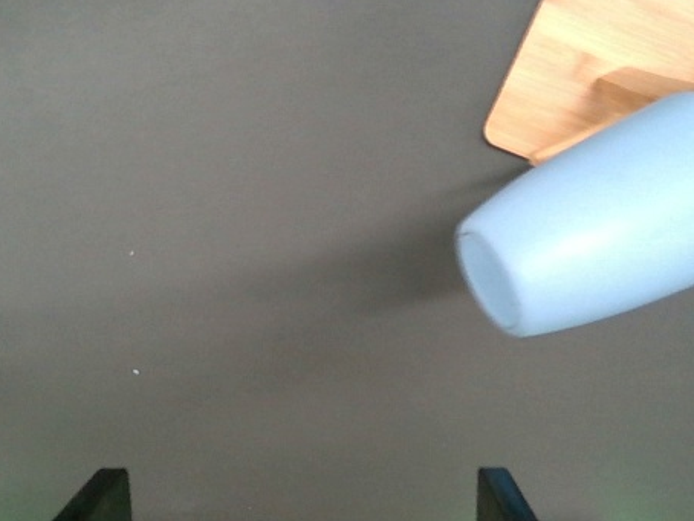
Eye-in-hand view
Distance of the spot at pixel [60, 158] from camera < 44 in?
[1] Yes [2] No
[1]
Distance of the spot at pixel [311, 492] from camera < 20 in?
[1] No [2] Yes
[1]
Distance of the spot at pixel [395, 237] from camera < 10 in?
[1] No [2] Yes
[1]
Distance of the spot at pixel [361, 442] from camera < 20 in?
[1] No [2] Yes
[1]
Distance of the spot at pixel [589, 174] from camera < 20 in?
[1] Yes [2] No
[1]
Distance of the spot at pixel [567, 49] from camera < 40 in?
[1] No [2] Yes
[2]
